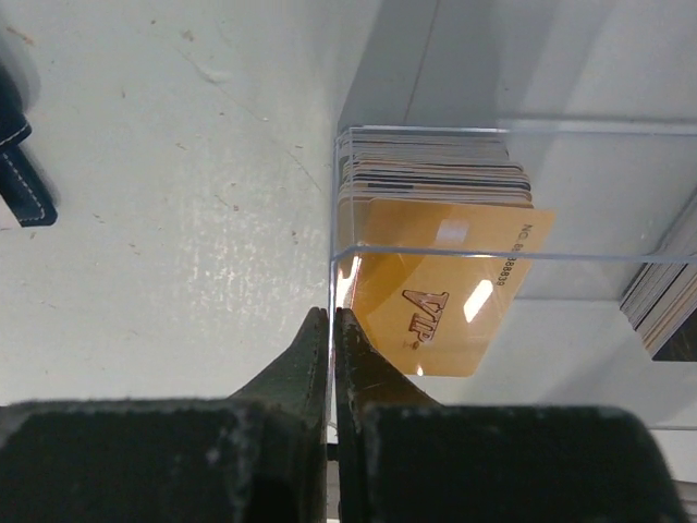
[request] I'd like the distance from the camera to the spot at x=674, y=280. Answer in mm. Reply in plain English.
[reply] The spot at x=674, y=280 sits about 183 millimeters away.
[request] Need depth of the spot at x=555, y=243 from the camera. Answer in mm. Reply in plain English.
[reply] Somewhere near 199 millimeters.
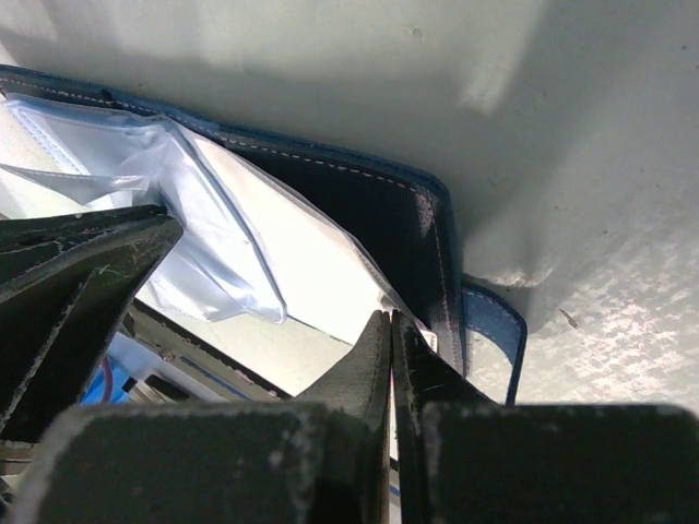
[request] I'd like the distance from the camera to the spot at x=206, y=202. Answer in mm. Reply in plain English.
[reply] The spot at x=206, y=202 sits about 150 millimeters away.
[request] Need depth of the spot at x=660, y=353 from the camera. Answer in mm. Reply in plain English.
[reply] Somewhere near 101 millimeters.
